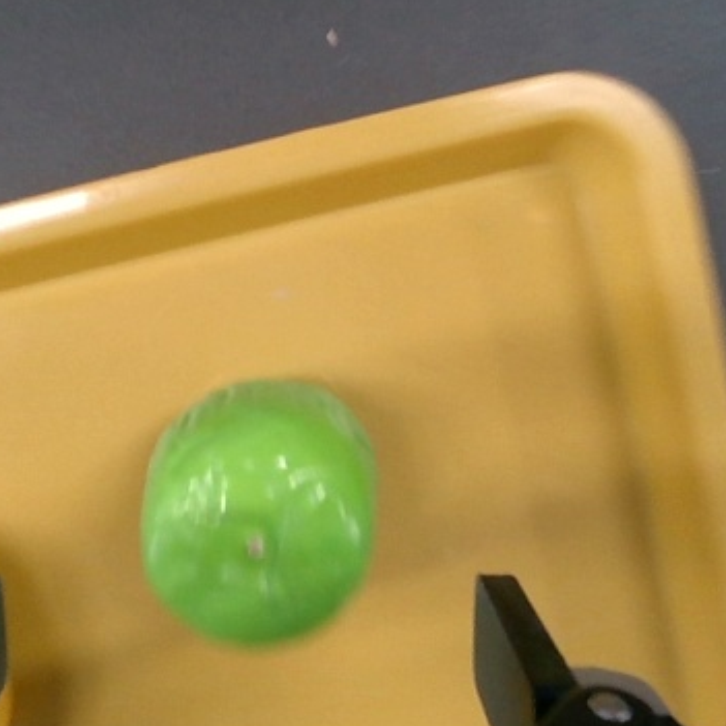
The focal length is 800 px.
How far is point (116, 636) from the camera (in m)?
0.266
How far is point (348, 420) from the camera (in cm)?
23.9
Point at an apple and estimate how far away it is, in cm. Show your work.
Position in the image: (261, 511)
Endpoints: (141, 512), (375, 512)
Span in pixels = 375 − 141 = 234 px
Physical span ≈ 5.9 cm
Distance = focal length × physical span / span in pixels = 800 × 5.9 / 234 = 20.2 cm
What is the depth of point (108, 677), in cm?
26.6
